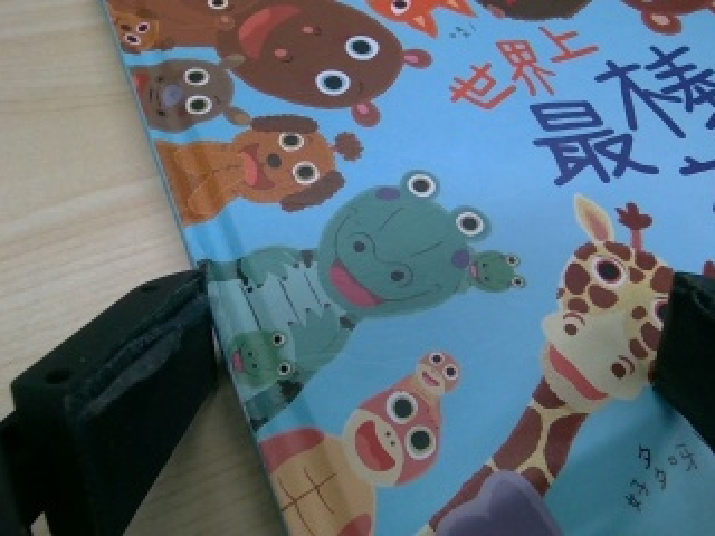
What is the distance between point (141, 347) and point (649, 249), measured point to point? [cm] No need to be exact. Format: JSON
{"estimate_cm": 11}
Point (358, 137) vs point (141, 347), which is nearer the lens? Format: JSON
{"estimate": "point (141, 347)"}
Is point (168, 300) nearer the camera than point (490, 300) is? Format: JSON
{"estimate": true}
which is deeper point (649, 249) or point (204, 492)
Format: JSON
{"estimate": "point (649, 249)"}
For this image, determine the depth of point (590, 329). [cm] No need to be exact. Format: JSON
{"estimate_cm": 10}
